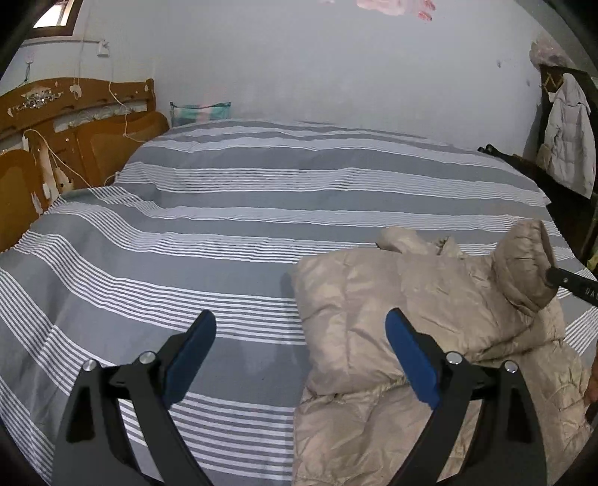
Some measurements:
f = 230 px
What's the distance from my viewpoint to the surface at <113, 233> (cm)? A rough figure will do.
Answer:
Close to 45 cm.
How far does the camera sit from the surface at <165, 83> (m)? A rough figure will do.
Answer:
1.04 m from the camera.
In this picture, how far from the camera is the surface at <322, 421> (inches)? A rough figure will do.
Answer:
Around 6 in.
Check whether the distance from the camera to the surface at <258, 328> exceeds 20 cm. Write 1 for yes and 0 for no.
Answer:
1
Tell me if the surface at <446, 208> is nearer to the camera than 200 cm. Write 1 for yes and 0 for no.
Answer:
1
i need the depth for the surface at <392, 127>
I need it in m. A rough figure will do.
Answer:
Looks like 1.20 m.
